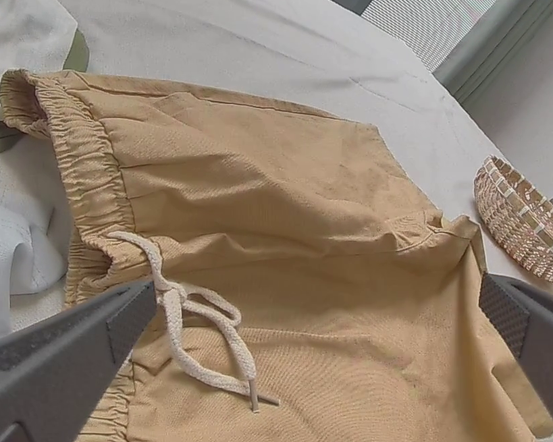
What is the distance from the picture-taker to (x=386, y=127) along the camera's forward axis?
565 millimetres

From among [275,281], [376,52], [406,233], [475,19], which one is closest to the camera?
[275,281]

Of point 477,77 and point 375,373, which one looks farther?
point 477,77

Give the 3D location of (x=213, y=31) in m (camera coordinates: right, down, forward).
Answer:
(-0.090, -0.249, 0.421)

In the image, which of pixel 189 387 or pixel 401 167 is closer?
pixel 189 387

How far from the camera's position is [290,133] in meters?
0.380

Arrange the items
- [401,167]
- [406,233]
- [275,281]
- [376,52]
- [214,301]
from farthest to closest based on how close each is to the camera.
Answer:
[376,52]
[401,167]
[406,233]
[275,281]
[214,301]

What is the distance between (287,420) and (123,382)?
0.314ft

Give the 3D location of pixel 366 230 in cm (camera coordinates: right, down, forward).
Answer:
(6.7, 0.9, 26.1)

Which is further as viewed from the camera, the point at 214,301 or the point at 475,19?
the point at 475,19

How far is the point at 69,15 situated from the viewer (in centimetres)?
26.1

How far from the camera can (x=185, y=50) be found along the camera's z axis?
360mm

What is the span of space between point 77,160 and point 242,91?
255mm

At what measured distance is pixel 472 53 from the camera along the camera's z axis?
4.785 feet

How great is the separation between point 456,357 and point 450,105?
101.0cm

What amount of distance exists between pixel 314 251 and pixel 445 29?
1.693 m

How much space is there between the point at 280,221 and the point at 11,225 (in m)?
0.146

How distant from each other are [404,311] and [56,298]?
0.876 feet

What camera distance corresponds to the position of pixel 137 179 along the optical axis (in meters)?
0.178

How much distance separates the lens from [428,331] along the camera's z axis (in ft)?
1.038

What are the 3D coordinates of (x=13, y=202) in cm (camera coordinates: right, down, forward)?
(-14.8, -0.1, 17.6)

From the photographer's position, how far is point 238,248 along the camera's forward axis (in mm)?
214

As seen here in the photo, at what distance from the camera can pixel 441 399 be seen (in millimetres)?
273
